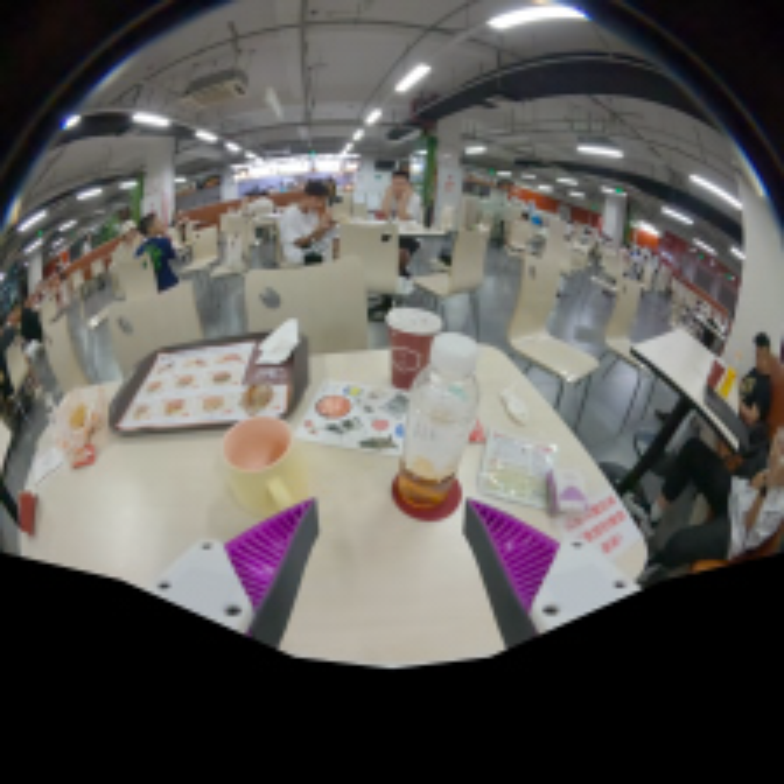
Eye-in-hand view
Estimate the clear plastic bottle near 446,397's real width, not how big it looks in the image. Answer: 2.3 inches
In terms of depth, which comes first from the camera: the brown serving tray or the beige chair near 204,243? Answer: the brown serving tray
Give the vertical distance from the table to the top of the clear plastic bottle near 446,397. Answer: 8.1 inches
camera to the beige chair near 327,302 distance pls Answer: 33.0 inches
